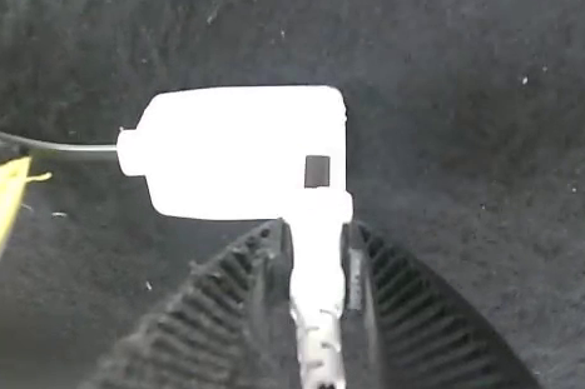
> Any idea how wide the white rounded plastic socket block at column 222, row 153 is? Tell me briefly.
I'd estimate 1.3 inches.
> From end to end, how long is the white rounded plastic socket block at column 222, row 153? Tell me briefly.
Around 2.2 inches long.
